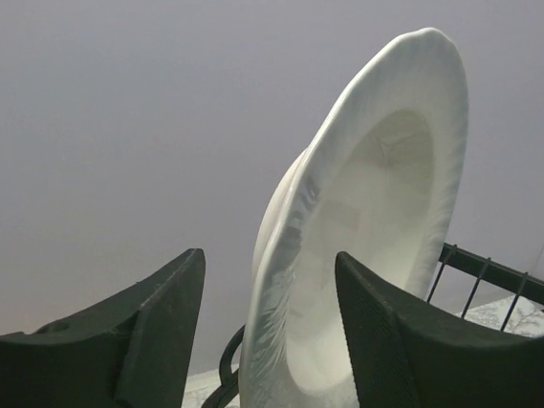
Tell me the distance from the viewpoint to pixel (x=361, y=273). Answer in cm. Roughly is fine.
about 11 cm
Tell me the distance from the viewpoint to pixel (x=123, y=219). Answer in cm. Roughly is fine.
about 33 cm
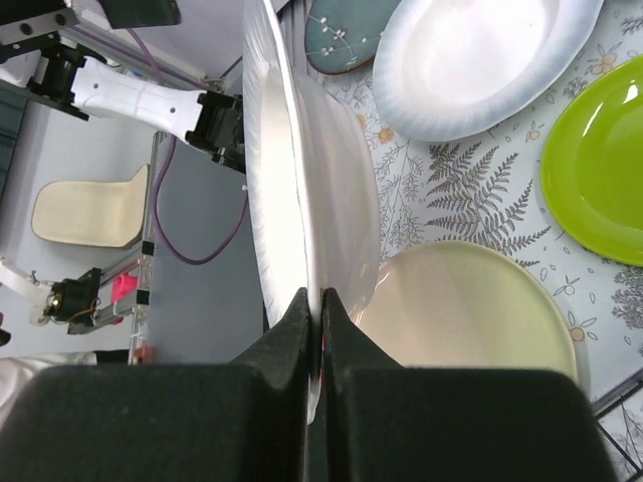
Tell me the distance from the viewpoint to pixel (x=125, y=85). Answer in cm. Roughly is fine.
about 48 cm
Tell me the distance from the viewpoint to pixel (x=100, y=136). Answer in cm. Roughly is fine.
about 229 cm
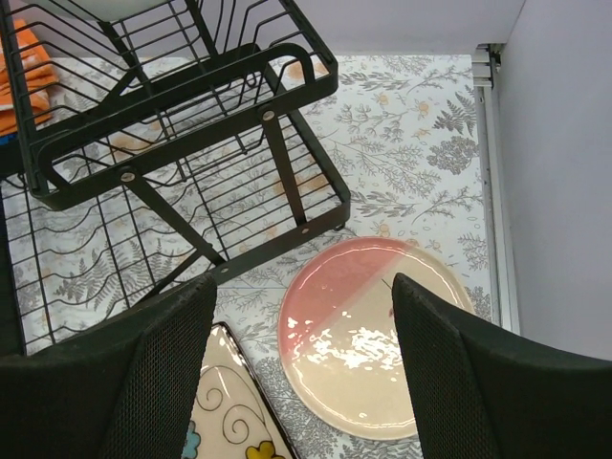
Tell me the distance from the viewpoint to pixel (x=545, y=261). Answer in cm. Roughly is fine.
about 38 cm
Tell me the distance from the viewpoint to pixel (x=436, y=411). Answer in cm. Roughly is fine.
about 10 cm
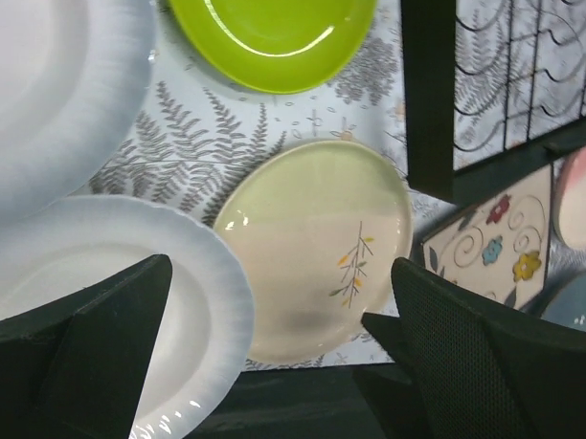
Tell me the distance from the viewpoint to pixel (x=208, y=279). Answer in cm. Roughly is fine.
about 26 cm
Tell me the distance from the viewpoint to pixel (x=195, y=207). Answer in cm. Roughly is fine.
about 27 cm
